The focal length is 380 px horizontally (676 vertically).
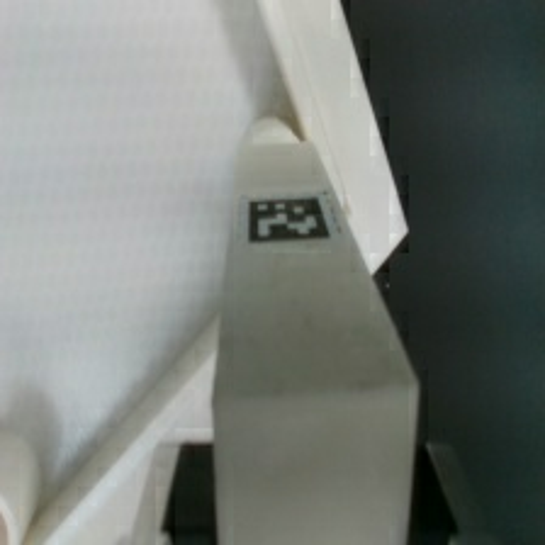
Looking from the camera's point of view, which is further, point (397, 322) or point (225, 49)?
point (397, 322)

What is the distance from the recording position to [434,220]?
20.9 cm

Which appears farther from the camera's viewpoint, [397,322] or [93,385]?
[397,322]

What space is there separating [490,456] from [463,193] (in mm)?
102

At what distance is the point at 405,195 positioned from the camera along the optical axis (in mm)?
204

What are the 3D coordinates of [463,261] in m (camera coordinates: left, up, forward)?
(-0.105, 0.002, 0.216)

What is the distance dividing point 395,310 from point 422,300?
0.02 metres

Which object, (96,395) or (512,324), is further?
(512,324)

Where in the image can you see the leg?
[305,366]

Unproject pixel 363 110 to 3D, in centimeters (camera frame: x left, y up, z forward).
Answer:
(-3.9, 4.0, 17.2)

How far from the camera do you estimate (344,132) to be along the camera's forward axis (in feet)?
0.57

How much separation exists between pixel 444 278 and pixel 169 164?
5.98 inches

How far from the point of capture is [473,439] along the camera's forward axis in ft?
0.79

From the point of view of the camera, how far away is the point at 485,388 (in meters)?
0.23

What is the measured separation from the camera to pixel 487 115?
20.2 centimetres

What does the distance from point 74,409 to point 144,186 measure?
0.08m

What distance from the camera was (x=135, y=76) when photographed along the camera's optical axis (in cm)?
17.4

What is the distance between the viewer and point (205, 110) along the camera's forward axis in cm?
18.1
